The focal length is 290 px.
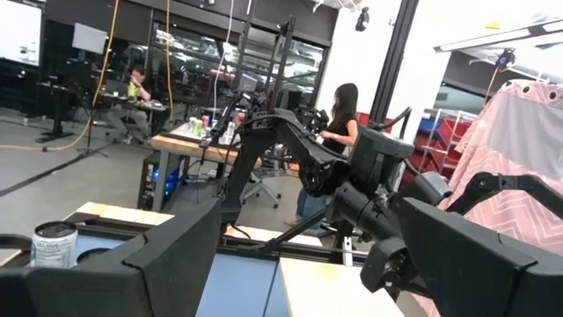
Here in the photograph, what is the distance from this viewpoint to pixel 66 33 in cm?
348.7

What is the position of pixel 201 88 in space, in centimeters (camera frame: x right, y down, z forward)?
(-111.0, -96.7, 377.9)

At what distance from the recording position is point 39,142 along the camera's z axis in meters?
3.32

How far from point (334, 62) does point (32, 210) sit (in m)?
3.79

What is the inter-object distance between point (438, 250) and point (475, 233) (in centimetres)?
1.3

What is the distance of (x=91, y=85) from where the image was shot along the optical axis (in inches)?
133.92

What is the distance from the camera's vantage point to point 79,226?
29.62 inches

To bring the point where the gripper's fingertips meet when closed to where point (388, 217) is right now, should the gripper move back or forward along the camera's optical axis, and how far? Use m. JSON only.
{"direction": "forward", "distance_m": 0.246}

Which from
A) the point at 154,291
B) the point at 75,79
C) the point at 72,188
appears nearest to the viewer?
the point at 154,291

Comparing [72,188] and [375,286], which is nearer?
[375,286]

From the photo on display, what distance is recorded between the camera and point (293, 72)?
4.26 metres

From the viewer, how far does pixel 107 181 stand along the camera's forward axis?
9.113 ft

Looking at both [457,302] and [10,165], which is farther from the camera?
[10,165]

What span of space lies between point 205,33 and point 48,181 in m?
2.48

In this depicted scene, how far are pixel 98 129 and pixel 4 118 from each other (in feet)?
3.70

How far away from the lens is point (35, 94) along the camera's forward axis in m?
3.57

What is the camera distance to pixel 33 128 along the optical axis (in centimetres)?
365.9

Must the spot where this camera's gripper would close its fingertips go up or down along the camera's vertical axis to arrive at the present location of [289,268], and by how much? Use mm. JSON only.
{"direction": "down", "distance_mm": 193}

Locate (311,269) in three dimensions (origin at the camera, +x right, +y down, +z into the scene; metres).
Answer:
(0.056, 0.219, 0.580)

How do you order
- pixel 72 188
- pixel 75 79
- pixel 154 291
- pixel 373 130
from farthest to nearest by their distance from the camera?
pixel 75 79 > pixel 72 188 > pixel 373 130 > pixel 154 291

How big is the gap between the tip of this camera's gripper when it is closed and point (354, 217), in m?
0.30

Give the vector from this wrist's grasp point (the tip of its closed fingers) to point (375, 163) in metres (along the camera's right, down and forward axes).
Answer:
(0.111, -0.016, 0.272)

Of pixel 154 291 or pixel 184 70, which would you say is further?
pixel 184 70

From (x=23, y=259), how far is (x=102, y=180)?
8.201 ft

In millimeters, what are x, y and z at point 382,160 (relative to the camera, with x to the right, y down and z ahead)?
(130, -1, 379)

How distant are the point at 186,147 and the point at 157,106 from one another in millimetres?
1982

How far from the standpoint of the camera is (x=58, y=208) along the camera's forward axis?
2.17 metres
